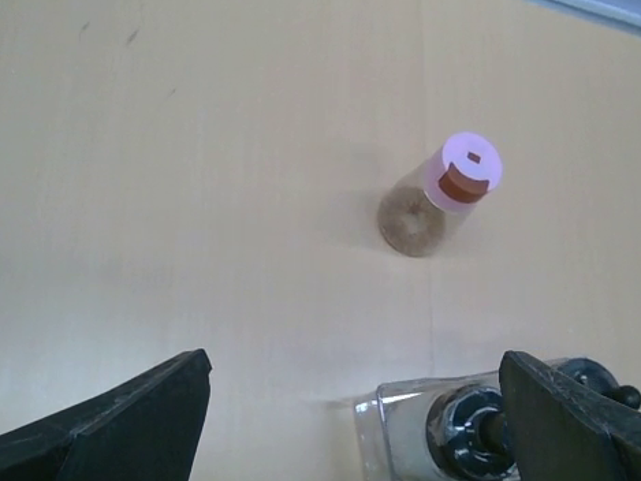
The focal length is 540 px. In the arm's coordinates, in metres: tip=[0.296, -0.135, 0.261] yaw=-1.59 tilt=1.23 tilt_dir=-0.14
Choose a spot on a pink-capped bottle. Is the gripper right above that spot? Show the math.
Pink-capped bottle: at (433, 198)
Going straight down, the gripper lands at: (249, 432)
Offset right in the picture ≈ 0.106 m
Offset up in the picture ≈ 0.155 m
Picture right, in the arm's axes = (cos(yaw), sin(yaw)) = (cos(-1.59), sin(-1.59)) = (-0.019, -1.000)
Picture up, in the arm's axes = (-sin(yaw), cos(yaw)) = (1.000, -0.019)
Move = offset right · picture right + offset up · picture up = 0.106 · (-0.019, -1.000) + 0.155 · (1.000, -0.019) = (0.153, -0.109) m
New position = tip + move = (0.296, -0.135) + (0.153, -0.109) = (0.449, -0.244) m
Distance to move = √(0.153² + (-0.109)²) = 0.188 m
Lined up (within 0.02 m)? 0.188 ≥ 0.02, so no
